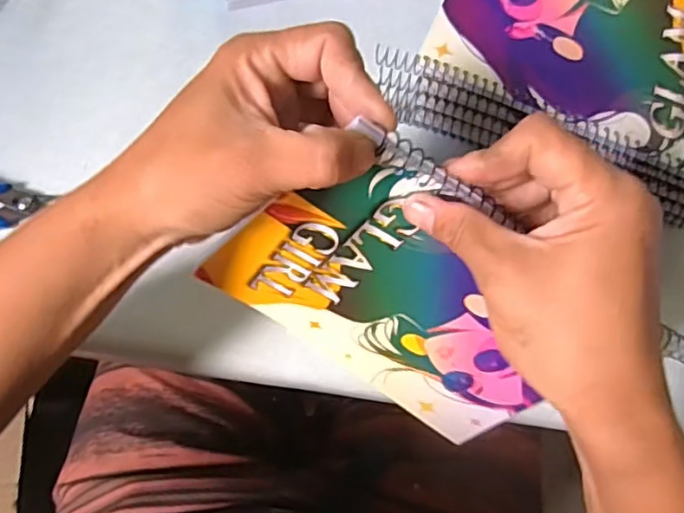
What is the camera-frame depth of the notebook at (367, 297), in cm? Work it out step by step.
Edge pixels: (254, 216), (539, 401)
Physical span across the line of sight: about 17.0 cm
Span in pixels = sqrt((539 - 254)^2 + (401 - 216)^2) = 340 px
Focal length: about 620 px
Depth = focal length * physical span / span in pixels = 620 * 17.0 / 340 = 31.0 cm
